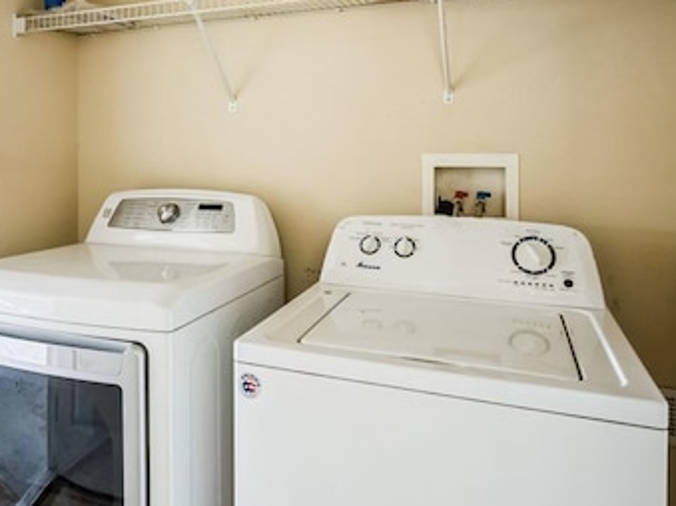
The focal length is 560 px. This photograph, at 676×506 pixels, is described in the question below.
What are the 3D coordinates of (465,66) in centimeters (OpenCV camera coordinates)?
(37, -57, 173)

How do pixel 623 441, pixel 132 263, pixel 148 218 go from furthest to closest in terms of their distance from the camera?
1. pixel 148 218
2. pixel 132 263
3. pixel 623 441

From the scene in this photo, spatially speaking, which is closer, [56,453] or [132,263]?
[56,453]

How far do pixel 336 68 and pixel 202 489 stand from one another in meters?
1.29

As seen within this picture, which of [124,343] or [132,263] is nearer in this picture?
[124,343]

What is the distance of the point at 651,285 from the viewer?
1719mm

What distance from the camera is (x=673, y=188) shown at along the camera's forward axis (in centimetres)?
167

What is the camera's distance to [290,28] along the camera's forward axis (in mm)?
1822

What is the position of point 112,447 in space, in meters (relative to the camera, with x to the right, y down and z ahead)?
(-0.52, 0.44, 1.25)

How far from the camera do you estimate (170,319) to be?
1.18 metres

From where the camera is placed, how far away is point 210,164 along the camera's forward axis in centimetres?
196

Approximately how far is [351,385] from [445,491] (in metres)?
0.23

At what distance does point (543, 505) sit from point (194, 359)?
715 millimetres

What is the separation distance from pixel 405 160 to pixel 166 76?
93 centimetres

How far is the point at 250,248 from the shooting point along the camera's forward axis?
174cm

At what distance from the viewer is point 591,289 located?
60.3 inches

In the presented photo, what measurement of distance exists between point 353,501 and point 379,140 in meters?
1.09

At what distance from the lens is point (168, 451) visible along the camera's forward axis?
1.22 meters

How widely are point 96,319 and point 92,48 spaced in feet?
4.36

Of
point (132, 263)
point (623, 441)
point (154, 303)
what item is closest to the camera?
point (623, 441)

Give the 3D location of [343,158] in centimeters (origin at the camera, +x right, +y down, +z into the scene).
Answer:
(1, -32, 185)

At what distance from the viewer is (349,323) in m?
1.30
